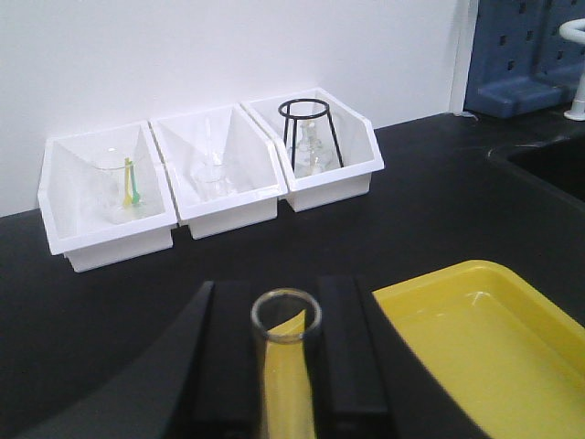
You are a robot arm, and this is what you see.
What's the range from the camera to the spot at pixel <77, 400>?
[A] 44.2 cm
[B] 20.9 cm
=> A
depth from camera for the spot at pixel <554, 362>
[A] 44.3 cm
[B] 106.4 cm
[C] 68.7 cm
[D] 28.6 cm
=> A
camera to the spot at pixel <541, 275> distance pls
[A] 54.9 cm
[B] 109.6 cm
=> A
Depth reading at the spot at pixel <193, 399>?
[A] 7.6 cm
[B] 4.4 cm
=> A
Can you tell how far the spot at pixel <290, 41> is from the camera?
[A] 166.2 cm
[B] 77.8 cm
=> B
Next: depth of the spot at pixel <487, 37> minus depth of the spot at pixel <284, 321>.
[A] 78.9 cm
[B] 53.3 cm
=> A
